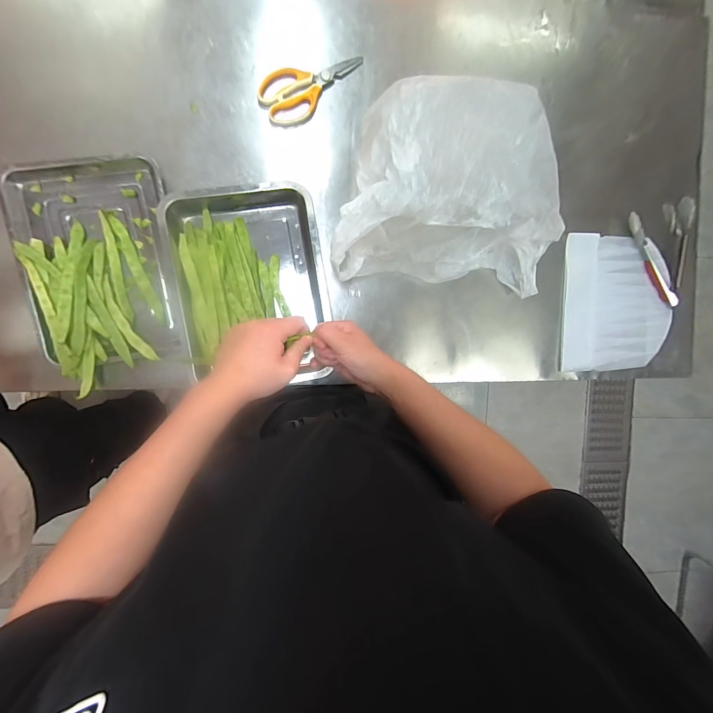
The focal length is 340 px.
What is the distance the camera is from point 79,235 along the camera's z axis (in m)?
0.61

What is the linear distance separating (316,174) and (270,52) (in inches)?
8.95

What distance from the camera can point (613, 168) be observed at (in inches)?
26.83

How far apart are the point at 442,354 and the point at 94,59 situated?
2.699 feet

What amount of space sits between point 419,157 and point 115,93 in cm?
55.4

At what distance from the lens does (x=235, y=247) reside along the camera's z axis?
24.79 inches

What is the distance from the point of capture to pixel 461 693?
0.638ft

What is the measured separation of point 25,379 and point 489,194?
2.897 ft

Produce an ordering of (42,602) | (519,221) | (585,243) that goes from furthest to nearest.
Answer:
(585,243)
(519,221)
(42,602)

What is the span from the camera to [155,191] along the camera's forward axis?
0.62 meters

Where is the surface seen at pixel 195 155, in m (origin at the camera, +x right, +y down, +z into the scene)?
(-0.294, -0.366, 0.635)

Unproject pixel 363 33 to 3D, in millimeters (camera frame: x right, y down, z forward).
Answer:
(14, -610, 660)

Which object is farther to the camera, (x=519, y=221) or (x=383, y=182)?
(x=519, y=221)

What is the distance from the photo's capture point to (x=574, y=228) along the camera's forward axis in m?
0.74

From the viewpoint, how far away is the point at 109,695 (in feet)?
0.53

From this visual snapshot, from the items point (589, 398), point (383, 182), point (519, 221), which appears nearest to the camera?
point (383, 182)

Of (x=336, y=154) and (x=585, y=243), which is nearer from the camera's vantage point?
(x=336, y=154)

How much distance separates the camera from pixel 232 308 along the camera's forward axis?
0.61 meters

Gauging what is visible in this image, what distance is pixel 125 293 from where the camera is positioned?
0.63 metres

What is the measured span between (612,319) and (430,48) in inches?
26.79

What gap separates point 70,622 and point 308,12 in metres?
0.93

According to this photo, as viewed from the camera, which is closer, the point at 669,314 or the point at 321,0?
the point at 321,0

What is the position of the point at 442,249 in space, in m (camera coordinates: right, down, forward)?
(0.167, -0.205, 0.658)
